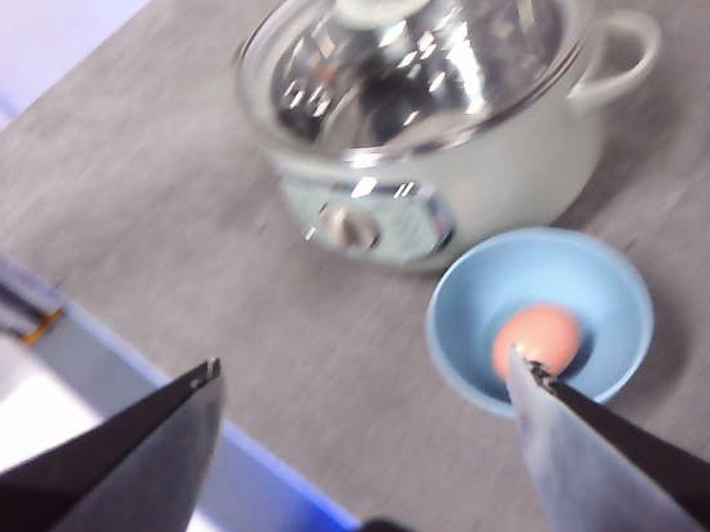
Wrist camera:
Query: Hey, which is nearer the camera, the egg seen at [537, 335] or the spot at [69, 212]?
Result: the egg seen at [537, 335]
Query: Hey, which is nearer the camera, the spot at [53, 406] or the steamer seen at [463, 174]?
Result: the steamer seen at [463, 174]
Query: Hey, which is nearer the camera, the plate seen at [592, 284] or the spot at [335, 358]?
Result: the plate seen at [592, 284]
Query: Hey, which is nearer the camera, the spot at [198, 390] or the spot at [283, 76]?
Result: the spot at [198, 390]
Query: How far away from the viewer does the spot at [278, 92] sit?
Result: 41.4 cm
Query: Quick one: depth of the spot at [424, 342]?
Result: 40.4 cm
Query: I'm wondering how far the egg seen at [537, 335] is from the steamer seen at [463, 174].
Result: 10.5 cm
